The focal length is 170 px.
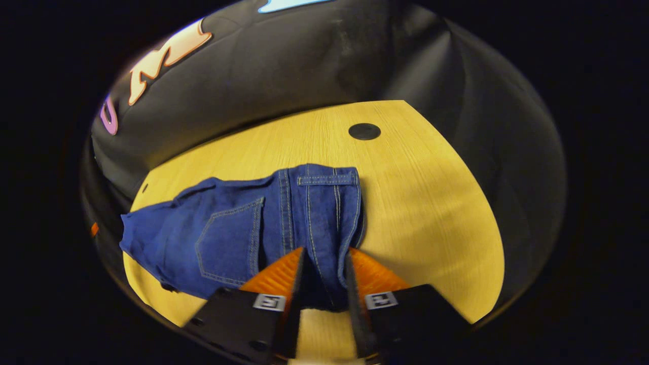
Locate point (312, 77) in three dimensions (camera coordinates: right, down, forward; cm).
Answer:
(-2.7, -26.0, 26.8)

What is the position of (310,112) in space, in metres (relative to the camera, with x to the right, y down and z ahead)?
(-0.034, -0.203, 0.354)

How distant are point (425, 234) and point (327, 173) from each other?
135 millimetres

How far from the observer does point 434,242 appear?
0.14 m

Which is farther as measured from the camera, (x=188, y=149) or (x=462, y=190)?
(x=188, y=149)

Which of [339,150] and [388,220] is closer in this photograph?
[388,220]

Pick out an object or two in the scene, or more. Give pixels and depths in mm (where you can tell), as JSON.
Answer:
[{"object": "blue jeans", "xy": [238, 228]}, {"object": "yellow wooden table", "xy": [431, 203], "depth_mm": 171}, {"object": "black round cap", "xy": [364, 131], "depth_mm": 275}]

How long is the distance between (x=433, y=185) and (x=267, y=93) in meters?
0.37

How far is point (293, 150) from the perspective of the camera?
0.28m

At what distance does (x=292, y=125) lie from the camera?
1.090 feet

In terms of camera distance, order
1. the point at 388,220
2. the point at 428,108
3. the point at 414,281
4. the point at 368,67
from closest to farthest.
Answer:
the point at 414,281
the point at 388,220
the point at 368,67
the point at 428,108

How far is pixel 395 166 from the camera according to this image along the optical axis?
0.22 m

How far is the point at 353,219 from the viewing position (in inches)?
5.97

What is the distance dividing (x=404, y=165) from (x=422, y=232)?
11.3 centimetres

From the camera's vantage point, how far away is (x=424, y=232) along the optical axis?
15.0 cm

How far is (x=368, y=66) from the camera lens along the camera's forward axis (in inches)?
9.42

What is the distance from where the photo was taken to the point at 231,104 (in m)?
0.29

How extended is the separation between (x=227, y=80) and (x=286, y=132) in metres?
0.21
